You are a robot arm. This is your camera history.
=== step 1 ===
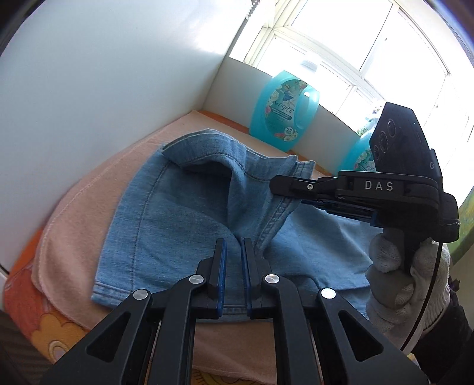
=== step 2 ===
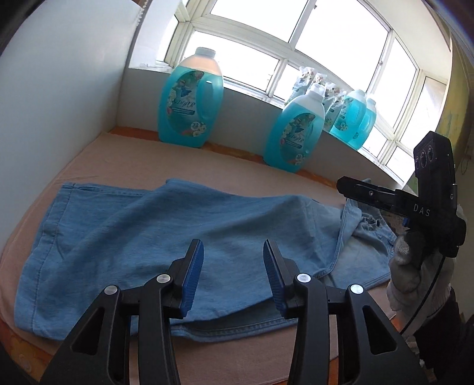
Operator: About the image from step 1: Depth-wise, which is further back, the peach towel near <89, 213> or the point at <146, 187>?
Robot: The point at <146, 187>.
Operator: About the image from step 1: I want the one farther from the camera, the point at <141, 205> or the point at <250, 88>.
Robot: The point at <250, 88>.
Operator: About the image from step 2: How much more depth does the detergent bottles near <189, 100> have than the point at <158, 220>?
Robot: Around 15.4 cm.
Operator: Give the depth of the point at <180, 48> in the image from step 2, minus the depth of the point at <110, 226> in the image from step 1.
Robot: 69.7 cm.
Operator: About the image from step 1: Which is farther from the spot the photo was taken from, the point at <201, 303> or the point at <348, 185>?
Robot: The point at <348, 185>.
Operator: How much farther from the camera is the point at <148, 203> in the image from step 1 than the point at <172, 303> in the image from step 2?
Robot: 9.9 cm.
